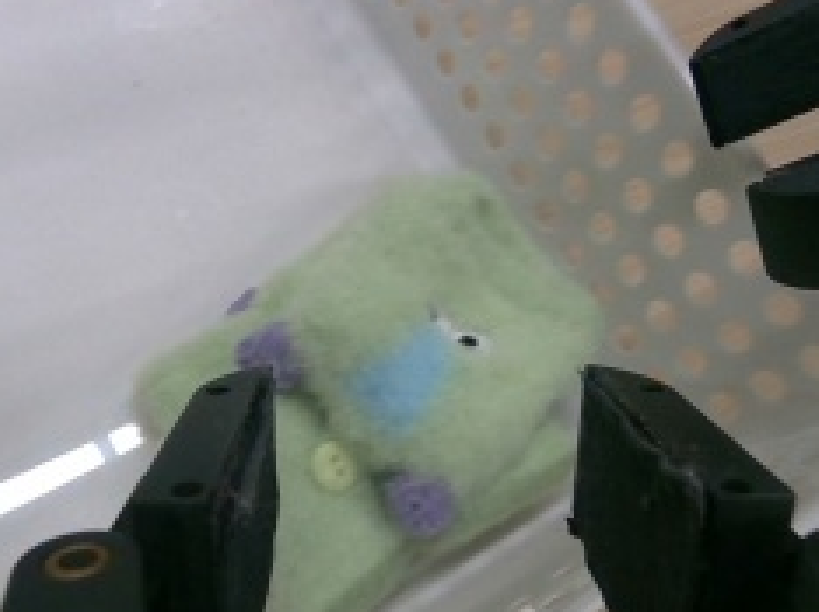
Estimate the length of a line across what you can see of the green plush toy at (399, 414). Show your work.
Real size ≈ 7.7 cm
Edge pixels: (296, 263), (479, 532)
Size in pixels = √((479 − 296)² + (532 − 263)²) = 325 px
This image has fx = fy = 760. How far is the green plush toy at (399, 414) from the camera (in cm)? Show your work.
Distance = focal length × real size ÷ size in pixels = 760 × 7.7 ÷ 325 = 18.0 cm
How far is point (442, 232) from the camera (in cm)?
18.3
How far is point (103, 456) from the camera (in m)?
0.189
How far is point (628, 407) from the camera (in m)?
0.087
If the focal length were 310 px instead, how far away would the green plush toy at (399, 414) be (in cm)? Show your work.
Distance = focal length × real size ÷ size in pixels = 310 × 7.7 ÷ 325 = 7.3 cm
